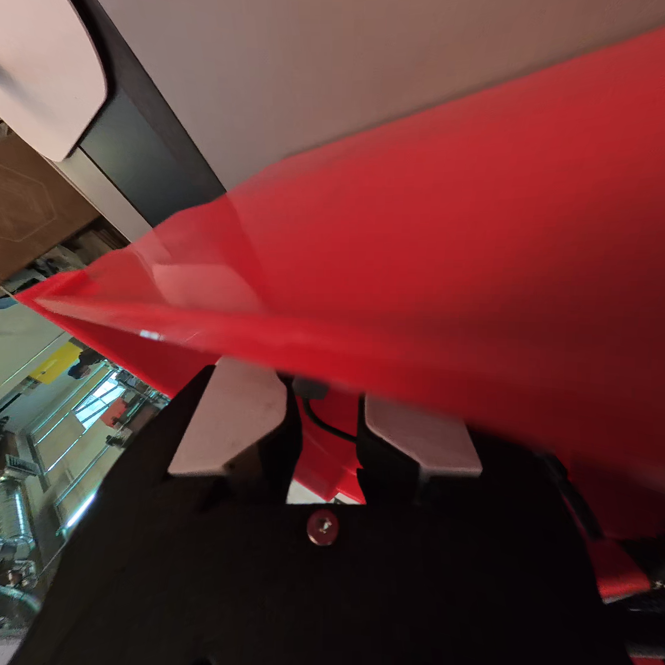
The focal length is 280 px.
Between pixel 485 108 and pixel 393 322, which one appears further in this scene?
pixel 485 108

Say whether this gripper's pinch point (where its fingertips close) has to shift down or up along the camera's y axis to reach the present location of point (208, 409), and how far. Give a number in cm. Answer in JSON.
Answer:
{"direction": "down", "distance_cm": 3.1}

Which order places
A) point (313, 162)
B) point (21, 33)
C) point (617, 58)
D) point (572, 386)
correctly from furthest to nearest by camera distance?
point (21, 33) > point (313, 162) > point (617, 58) > point (572, 386)

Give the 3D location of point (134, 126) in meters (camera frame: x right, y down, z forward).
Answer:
(-0.109, -0.113, 0.153)

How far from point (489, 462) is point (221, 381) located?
76mm

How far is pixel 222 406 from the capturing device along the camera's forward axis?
78 millimetres

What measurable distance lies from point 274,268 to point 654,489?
0.137 metres

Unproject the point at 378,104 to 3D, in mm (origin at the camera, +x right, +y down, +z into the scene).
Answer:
(15, -76, 93)

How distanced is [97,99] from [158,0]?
0.244 ft

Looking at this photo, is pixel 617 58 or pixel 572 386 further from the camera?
pixel 617 58

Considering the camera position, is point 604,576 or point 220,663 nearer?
point 220,663

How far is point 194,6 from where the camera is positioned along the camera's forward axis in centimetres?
9.6

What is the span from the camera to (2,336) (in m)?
4.262

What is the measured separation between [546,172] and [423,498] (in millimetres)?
71

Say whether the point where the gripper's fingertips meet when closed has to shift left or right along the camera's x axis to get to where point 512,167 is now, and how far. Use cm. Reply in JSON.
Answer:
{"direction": "right", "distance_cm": 3.7}

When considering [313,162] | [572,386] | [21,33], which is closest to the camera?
[572,386]

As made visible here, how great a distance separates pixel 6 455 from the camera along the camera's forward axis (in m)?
4.145

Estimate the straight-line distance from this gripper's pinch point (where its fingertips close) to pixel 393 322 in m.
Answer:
0.101

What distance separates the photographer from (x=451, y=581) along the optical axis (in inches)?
1.72

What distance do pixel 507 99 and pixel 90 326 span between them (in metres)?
0.133

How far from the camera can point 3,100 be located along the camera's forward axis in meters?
0.185

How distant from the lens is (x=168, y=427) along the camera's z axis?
7.2 cm

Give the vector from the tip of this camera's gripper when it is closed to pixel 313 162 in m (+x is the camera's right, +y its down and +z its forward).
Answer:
(-0.007, -0.055, -0.039)

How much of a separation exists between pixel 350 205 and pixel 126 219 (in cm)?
26.0

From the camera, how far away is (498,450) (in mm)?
67

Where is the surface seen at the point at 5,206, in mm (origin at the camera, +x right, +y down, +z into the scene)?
(-1909, -734, 1626)

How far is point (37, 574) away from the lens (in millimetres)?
2796
